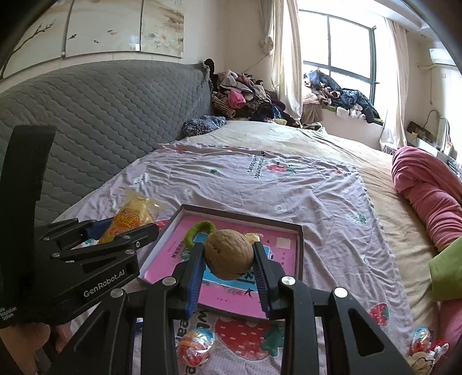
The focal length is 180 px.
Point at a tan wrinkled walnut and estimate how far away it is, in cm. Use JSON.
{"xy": [228, 255], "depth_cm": 10.2}
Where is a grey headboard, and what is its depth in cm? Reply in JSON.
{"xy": [111, 111], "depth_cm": 61.9}
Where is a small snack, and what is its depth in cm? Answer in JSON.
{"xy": [193, 348], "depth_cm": 17.3}
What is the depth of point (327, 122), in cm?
212.5
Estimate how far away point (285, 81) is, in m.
1.84
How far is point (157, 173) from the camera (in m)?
0.64
